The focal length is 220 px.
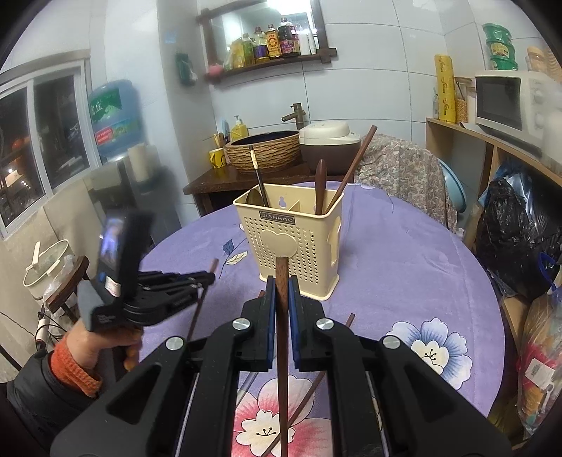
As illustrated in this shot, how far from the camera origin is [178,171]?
3.294ft

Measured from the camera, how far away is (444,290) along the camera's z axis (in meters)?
0.269

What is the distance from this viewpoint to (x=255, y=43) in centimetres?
85.1

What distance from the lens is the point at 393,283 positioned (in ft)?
1.031

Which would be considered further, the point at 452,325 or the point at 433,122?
the point at 433,122

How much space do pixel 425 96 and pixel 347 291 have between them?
1216mm

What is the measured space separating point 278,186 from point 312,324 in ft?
0.894

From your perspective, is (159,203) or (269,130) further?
(269,130)

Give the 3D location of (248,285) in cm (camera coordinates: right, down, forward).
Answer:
(-5.8, 10.3, 36.7)

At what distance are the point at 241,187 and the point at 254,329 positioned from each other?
870mm

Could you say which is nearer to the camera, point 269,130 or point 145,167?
point 145,167

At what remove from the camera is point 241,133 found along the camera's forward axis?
116.9cm

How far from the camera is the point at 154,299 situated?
0.516 feet

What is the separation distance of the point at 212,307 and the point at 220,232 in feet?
0.778

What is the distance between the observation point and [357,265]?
364 mm

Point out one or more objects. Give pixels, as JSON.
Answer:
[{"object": "brown wooden utensil handle", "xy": [282, 281]}]

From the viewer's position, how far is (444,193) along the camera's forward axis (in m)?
0.696

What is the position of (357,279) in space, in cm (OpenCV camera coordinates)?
(12.7, 8.7, 33.9)
